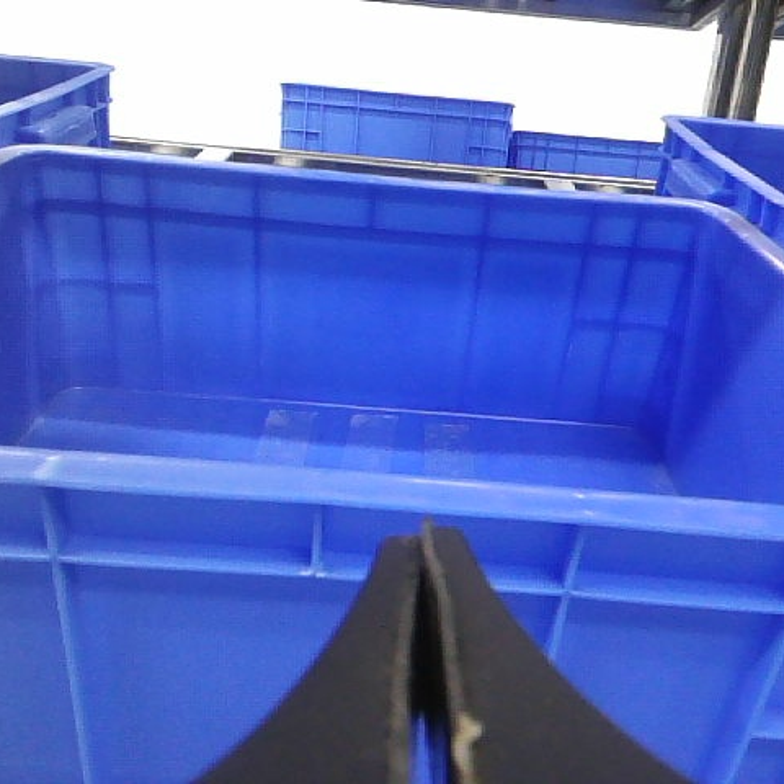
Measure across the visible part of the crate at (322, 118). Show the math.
Physical span: about 43.1 cm
Edges: (283, 115), (508, 136)
Span in pixels = sqrt((508 - 283)^2 + (136 - 115)^2) = 226 px
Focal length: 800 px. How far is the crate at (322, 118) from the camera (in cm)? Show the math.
Distance from the camera = focal length * physical span / span in pixels = 800 * 43.1 / 226 = 152.6 cm
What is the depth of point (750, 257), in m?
0.424
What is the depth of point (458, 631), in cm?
8.5
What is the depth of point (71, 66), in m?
0.768
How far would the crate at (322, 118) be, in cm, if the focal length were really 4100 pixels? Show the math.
Distance from the camera = focal length * physical span / span in pixels = 4100 * 43.1 / 226 = 781.9 cm
